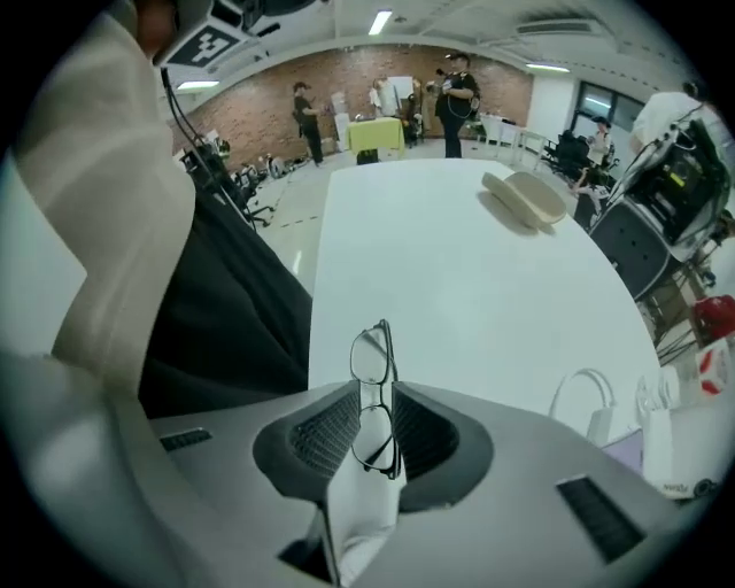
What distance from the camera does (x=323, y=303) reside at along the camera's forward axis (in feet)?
0.698

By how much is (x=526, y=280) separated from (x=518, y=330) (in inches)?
3.29

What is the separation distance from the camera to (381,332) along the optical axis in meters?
0.184

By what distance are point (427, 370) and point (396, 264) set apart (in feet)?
0.461

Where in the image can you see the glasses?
[370,355]

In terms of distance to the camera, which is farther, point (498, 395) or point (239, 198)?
point (239, 198)

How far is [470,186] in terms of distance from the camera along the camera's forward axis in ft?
1.129

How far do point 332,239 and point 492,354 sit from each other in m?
0.278

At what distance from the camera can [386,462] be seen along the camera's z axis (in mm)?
117

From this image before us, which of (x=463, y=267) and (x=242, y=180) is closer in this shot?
(x=463, y=267)

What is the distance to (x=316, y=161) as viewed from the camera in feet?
9.449

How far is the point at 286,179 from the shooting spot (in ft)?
8.797

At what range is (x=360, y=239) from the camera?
26.9 cm

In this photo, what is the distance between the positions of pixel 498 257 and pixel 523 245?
71mm

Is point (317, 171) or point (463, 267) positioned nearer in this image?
point (463, 267)

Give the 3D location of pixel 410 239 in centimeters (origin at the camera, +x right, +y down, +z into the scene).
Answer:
(5.6, -9.6, 25.8)

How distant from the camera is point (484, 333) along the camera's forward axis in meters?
0.170

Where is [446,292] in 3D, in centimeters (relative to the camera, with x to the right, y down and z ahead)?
(8.7, -1.1, 20.2)
